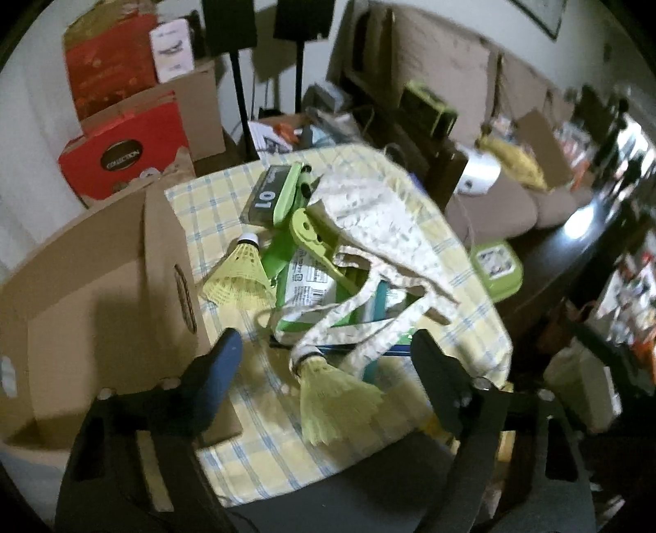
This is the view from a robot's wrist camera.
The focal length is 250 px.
Input: Along the viewing direction, how far away is the yellow checked tablecloth located at (x=267, y=435)?
Output: approx. 18.0 centimetres
